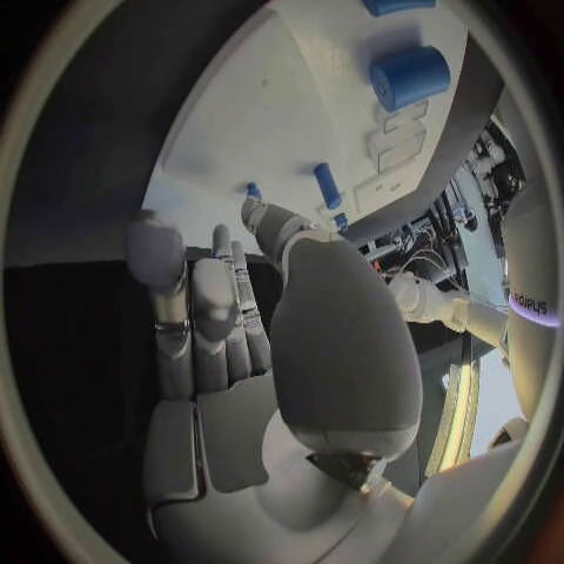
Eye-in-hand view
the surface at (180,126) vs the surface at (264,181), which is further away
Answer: the surface at (264,181)
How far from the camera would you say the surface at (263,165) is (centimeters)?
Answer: 13.3cm
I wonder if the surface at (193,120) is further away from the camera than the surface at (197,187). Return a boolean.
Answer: false
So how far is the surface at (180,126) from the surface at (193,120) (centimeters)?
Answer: 0.9cm
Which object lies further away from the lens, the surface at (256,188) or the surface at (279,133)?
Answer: the surface at (256,188)
